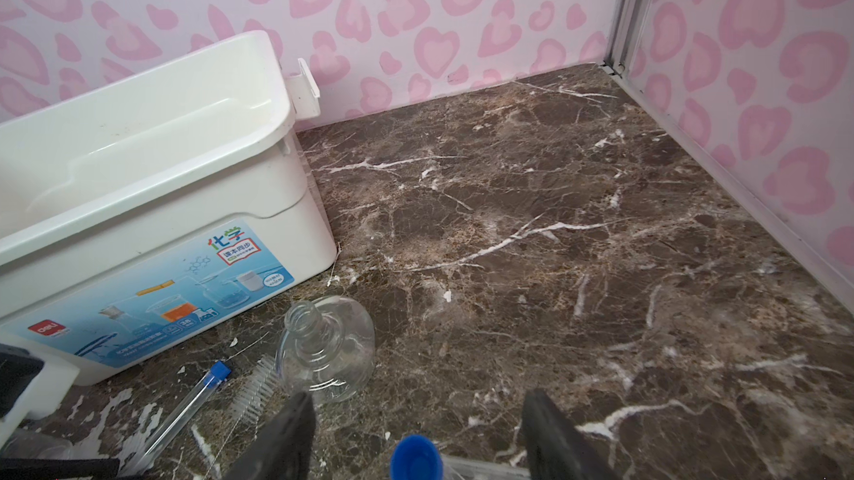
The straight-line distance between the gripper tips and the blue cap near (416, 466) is 18 millimeters.
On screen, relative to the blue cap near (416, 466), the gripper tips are higher.
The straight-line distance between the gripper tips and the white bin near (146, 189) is 211 millimeters.
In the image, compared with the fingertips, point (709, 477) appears lower.
